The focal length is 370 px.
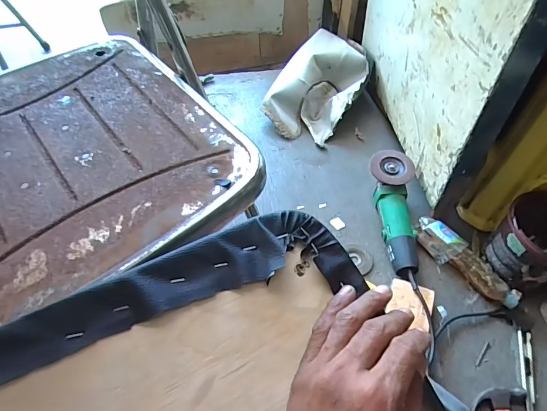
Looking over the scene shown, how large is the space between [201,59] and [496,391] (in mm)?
1264

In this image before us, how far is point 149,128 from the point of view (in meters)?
0.426

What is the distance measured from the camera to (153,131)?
0.422 metres

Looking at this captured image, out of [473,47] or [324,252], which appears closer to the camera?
[324,252]

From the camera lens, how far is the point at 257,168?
1.257ft

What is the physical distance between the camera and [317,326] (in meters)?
0.272

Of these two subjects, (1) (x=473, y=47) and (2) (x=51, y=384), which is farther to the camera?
(1) (x=473, y=47)

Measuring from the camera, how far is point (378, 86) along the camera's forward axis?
1.005 metres

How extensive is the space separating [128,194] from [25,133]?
0.169 metres

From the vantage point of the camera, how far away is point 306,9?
4.256ft

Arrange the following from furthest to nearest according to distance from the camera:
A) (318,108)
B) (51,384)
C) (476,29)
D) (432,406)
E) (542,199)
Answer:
(318,108) → (542,199) → (476,29) → (432,406) → (51,384)

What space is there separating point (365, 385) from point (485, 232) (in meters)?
0.697

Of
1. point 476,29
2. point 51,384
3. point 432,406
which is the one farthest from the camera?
point 476,29

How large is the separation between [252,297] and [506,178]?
0.648 m

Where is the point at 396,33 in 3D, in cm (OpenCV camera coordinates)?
(28.1, -39.3, 84.0)

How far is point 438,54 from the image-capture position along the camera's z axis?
67.7 cm

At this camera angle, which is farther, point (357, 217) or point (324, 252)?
point (357, 217)

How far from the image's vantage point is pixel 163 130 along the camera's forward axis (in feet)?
1.385

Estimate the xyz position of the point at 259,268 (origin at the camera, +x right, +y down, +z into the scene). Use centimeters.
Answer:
(-1.1, 4.8, 28.6)

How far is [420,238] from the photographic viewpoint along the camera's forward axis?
0.767 m

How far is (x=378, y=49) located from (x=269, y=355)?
905 mm

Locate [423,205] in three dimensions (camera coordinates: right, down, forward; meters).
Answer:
(0.336, -0.001, 0.825)

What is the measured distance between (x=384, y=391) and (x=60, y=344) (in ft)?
0.695
